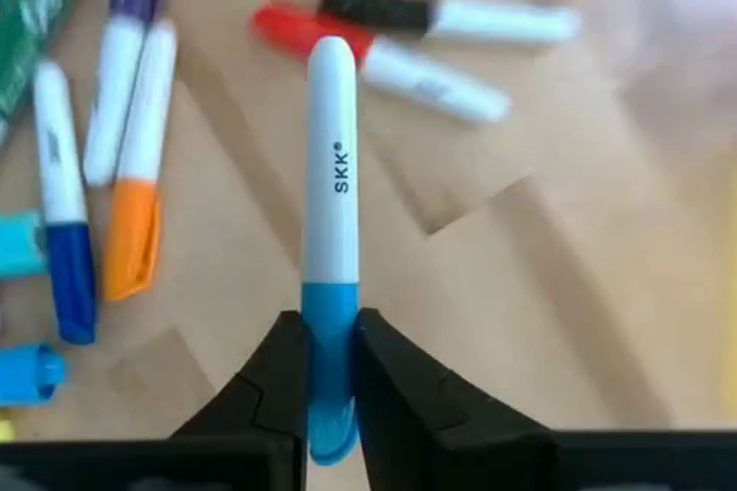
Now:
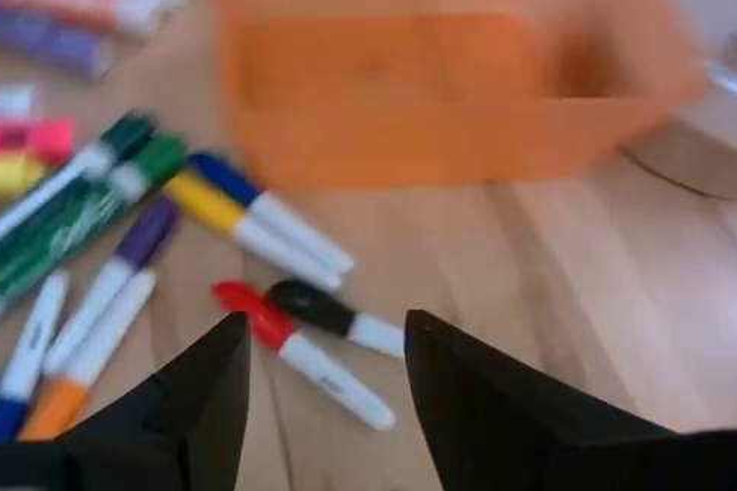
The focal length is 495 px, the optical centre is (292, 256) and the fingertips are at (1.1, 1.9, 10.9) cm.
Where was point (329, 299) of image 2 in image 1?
out of view
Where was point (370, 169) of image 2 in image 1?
out of view
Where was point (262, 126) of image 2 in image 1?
out of view
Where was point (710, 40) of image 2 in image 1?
out of view
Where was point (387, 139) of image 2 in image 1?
out of view
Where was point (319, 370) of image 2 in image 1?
[408, 78]
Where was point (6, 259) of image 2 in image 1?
out of view
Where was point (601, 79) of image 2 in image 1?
out of view
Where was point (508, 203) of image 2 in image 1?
out of view
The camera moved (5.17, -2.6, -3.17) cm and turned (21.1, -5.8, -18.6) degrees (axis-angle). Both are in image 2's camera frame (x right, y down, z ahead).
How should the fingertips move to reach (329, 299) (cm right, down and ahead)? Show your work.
Same point in image 1: out of view, so can't triangulate
Depth ≈ 20.6 cm
Right of the camera = (x - centre x) · depth / focal length = (329 - 292) · 20.6 / 495 = 1.5 cm
Down from the camera = (y - centre y) · depth / focal length = (299 - 256) · 20.6 / 495 = 1.8 cm
Offset = (right, down, depth) - fingertips = (1.5, 1.8, 20.6) - (1.1, 1.9, 10.9) = (0.4, -0.1, 9.7) cm
Between the fingers? no
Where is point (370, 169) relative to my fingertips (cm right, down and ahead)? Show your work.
Same point in image 1: out of view, so can't triangulate
Depth ≈ 21.5 cm
Right of the camera = (x - centre x) · depth / focal length = (370 - 292) · 21.5 / 495 = 3.4 cm
Down from the camera = (y - centre y) · depth / focal length = (169 - 256) · 21.5 / 495 = -3.8 cm
Offset = (right, down, depth) - fingertips = (3.4, -3.8, 21.5) - (1.1, 1.9, 10.9) = (2.3, -5.7, 10.6) cm
Between the fingers? no
